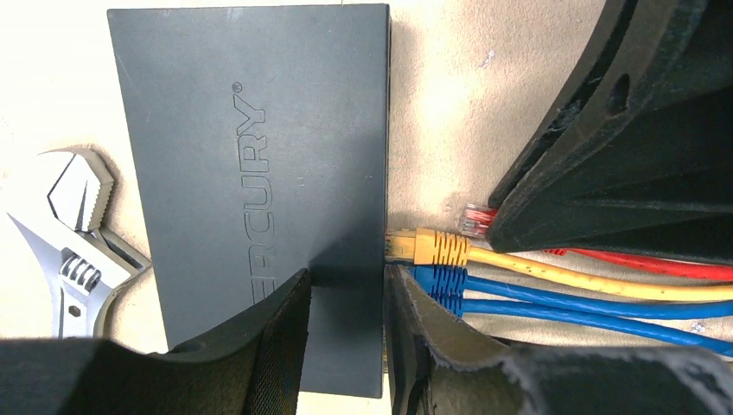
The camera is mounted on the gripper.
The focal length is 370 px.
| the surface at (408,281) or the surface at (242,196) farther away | The surface at (242,196). |
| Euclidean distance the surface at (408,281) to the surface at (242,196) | 7.0 centimetres. |
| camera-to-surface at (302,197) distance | 13.9 centimetres. |
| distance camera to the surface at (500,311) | 15.7 centimetres. |
